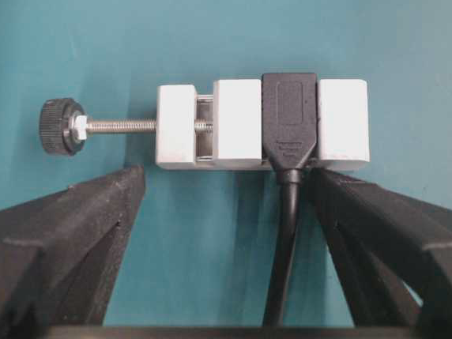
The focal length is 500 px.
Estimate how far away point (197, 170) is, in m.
0.172
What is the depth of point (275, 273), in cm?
14.5
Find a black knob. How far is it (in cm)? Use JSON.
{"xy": [55, 133], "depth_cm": 15.1}
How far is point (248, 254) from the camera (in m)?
0.166
